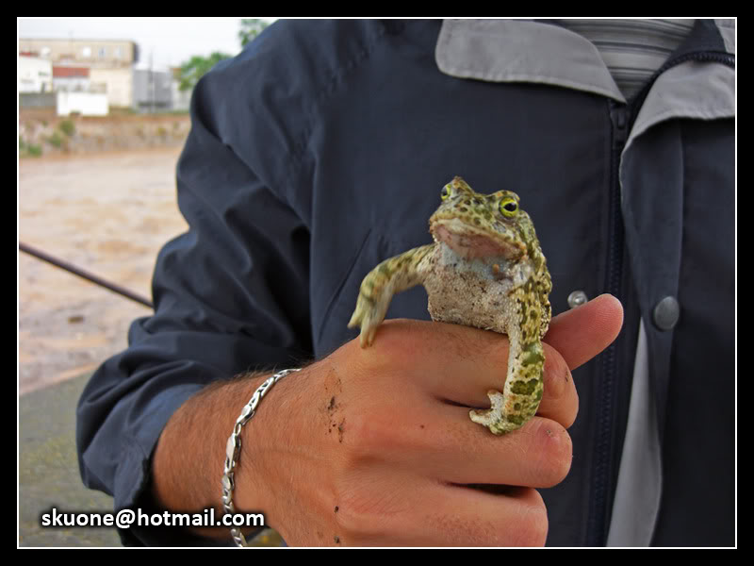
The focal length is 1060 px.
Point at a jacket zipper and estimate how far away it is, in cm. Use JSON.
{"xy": [616, 289], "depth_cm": 80.7}
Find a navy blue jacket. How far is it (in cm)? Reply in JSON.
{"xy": [369, 195], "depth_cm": 83.1}
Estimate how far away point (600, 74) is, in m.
0.801
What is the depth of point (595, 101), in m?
0.807
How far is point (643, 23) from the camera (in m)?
0.826
